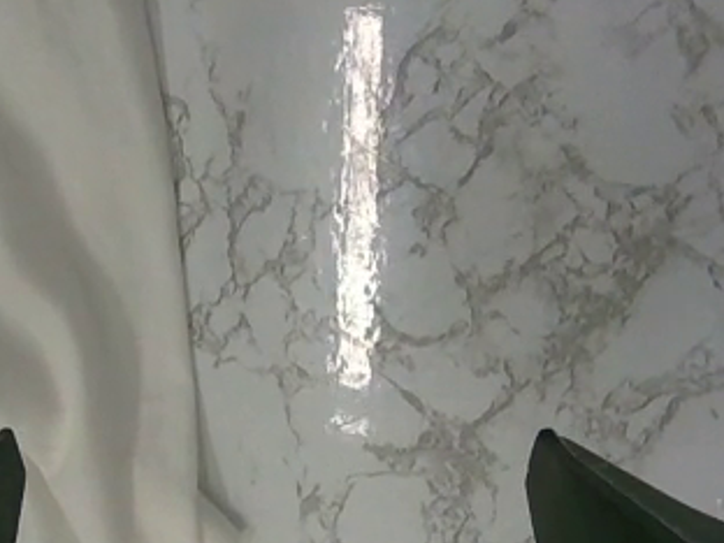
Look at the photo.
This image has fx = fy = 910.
The photo places pixel [214, 451] at a depth of 25.5 cm.
The camera is separated from pixel [38, 203] by 25.4 cm.
The distance between the lens and pixel [263, 286] is 23.5 cm.
